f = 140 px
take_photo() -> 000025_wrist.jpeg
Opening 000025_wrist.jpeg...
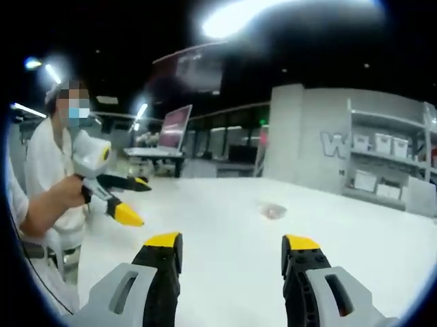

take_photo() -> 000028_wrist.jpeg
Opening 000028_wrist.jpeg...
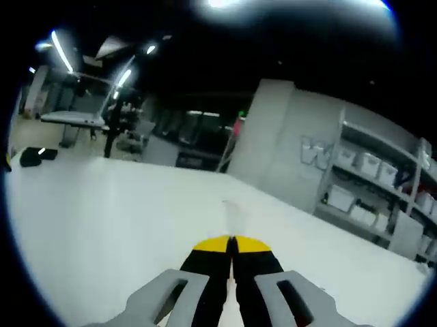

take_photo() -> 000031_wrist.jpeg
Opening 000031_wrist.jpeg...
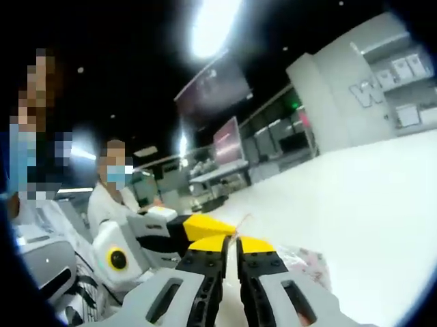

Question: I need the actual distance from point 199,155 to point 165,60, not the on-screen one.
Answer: Straight line: 3.189 metres.

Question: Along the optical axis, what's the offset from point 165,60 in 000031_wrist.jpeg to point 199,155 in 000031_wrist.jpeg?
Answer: Roughly 2.915 metres farther from the camera.

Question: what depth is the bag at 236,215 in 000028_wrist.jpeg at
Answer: Roughly 0.397 metres.

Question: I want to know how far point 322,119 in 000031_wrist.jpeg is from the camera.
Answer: About 2.146 metres.

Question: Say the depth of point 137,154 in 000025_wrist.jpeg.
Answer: Maybe 0.525 metres.

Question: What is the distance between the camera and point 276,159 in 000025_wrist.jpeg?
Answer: 2.675 metres.

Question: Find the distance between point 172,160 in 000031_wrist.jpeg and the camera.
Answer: Estimated at 4.387 metres.

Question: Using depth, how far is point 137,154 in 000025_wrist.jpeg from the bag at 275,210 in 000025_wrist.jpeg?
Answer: Just about 0.571 metres.

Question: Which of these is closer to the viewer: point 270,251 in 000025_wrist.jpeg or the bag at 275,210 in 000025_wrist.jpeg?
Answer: Point 270,251 in 000025_wrist.jpeg, it seems.

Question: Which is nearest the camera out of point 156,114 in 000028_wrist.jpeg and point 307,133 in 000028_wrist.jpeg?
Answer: Closer: point 307,133 in 000028_wrist.jpeg

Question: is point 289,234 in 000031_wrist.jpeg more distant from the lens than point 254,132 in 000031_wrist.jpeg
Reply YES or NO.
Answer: NO

